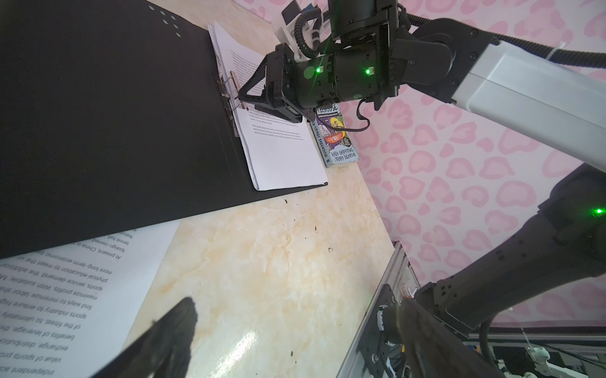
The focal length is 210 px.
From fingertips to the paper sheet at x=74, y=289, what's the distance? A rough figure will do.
7 inches
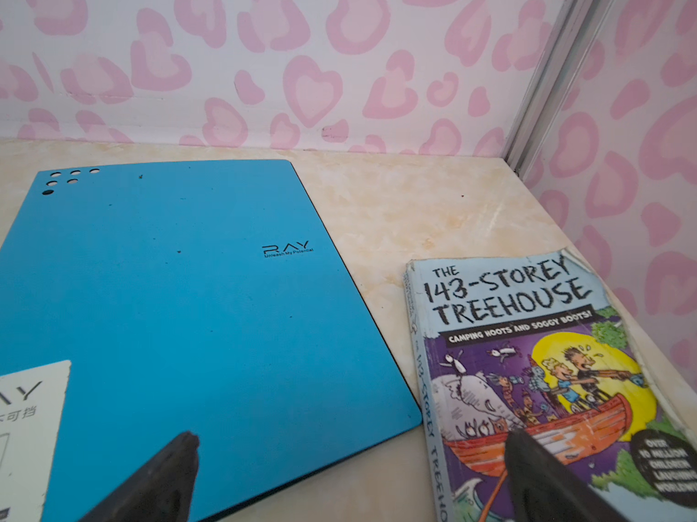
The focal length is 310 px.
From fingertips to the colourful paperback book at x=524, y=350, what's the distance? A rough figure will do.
6 inches
